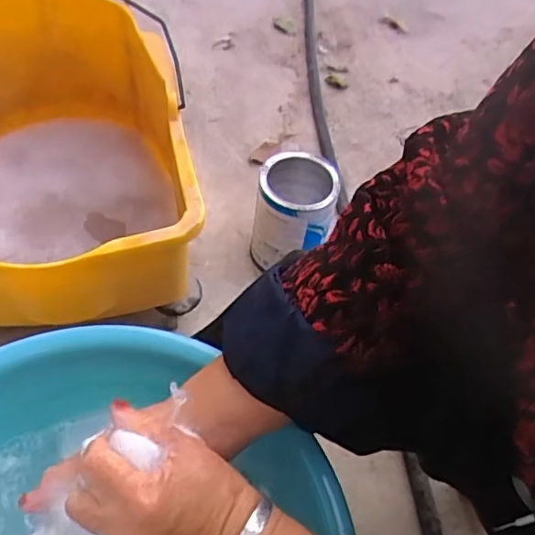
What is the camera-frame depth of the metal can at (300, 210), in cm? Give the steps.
Edge pixels: (274, 154), (274, 264)
True size across the view ≈ 18.6 cm
Size in the image = 264 - 154 = 110 px
Focal length ≈ 570 px
Distance = focal length · true size / size in the image = 570 · 18.6 / 110 = 96.4 cm
